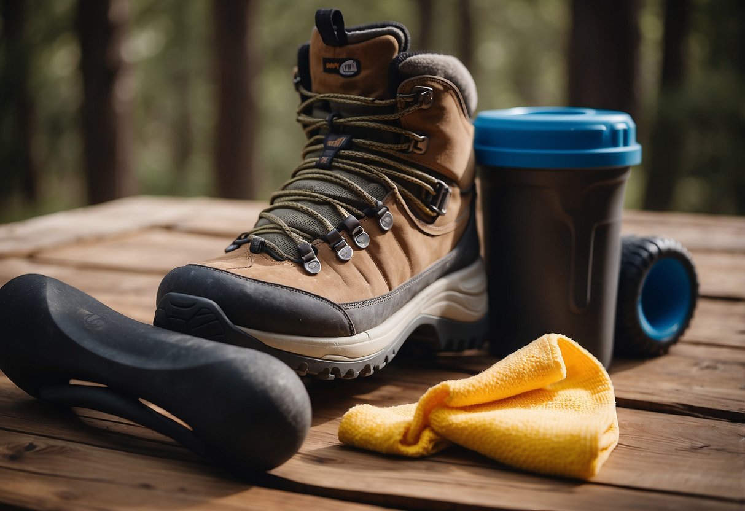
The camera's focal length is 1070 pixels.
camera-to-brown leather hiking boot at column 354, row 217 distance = 62.5 centimetres.
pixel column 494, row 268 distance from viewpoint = 69.5 centimetres.
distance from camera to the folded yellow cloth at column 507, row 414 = 55.1 centimetres.
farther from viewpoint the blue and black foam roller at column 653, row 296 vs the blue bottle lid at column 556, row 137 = The blue and black foam roller.
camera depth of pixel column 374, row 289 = 62.6 centimetres.
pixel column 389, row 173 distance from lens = 64.6 centimetres.
